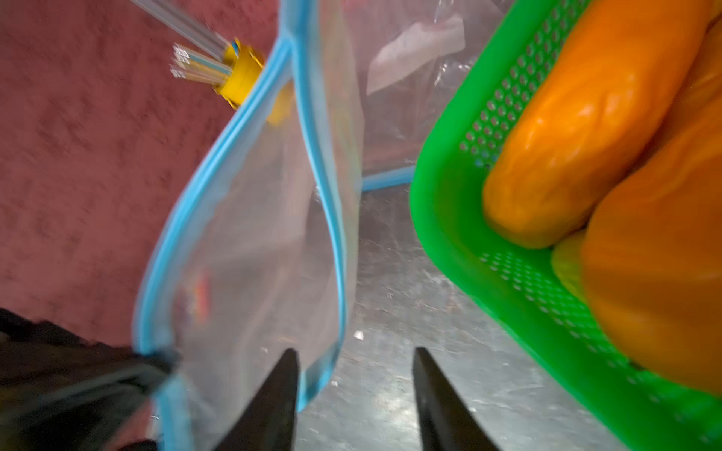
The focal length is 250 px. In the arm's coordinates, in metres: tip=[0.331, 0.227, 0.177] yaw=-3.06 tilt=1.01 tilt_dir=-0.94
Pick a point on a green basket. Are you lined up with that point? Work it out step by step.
Green basket: at (447, 220)
Spot straight below the gripper: (483, 340)
Error right in the picture: about 0.013 m (as if seen from straight overhead; perspective puts the point's pixel left of the landing spot)
Error up in the picture: about 0.072 m
Picture right, in the arm's axes = (cos(yaw), sin(yaw)) = (cos(-3.06), sin(-3.06)) = (-0.997, -0.082)
Picture up, in the arm's axes = (-sin(yaw), cos(yaw)) = (0.082, -0.997)
Move = error right * picture right + error up * picture up = 0.013 * (-0.997, -0.082) + 0.072 * (0.082, -0.997) = (-0.007, -0.073) m
Goal = tip + move = (0.331, 0.227) + (-0.007, -0.073) = (0.324, 0.154) m
Length of the move = sqrt((-0.007)^2 + (-0.073)^2) = 0.073 m
Lined up (within 0.02 m)? 0.073 >= 0.02, so no
